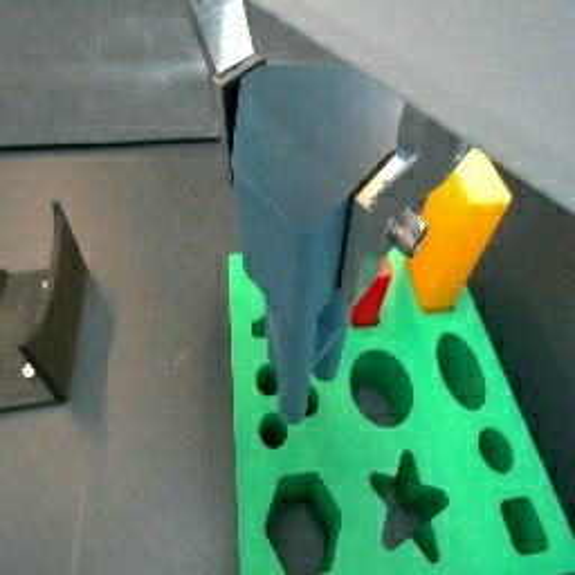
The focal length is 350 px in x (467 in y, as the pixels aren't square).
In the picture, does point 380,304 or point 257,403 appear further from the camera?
point 380,304

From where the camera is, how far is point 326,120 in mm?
132

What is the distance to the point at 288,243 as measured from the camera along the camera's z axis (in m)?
0.122

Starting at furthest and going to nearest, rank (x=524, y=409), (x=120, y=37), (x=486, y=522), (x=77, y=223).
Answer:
(x=120, y=37), (x=77, y=223), (x=524, y=409), (x=486, y=522)

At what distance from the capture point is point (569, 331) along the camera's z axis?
315 mm

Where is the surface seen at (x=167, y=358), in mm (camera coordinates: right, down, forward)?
(-111, 52, 342)

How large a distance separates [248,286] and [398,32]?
0.266 m

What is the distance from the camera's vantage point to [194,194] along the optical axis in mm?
453

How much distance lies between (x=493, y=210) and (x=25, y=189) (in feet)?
1.683

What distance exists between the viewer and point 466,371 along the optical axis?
0.320 meters

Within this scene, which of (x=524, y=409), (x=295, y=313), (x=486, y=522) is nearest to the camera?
(x=295, y=313)

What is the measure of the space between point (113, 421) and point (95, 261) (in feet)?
0.493

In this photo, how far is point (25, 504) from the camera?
27.5cm

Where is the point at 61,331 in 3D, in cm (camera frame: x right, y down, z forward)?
(-19.7, 3.0, 31.3)

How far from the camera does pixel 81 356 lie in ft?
1.104

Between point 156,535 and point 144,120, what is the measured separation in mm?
398

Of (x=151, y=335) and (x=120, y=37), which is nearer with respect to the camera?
(x=151, y=335)

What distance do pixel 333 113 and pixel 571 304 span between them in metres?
0.324

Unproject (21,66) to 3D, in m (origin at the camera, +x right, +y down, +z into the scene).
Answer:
(-0.344, -0.220, 0.461)

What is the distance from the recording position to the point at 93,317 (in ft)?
1.173

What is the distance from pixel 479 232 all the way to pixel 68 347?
36.3cm

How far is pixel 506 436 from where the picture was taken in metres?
0.273

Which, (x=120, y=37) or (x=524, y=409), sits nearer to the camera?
(x=524, y=409)
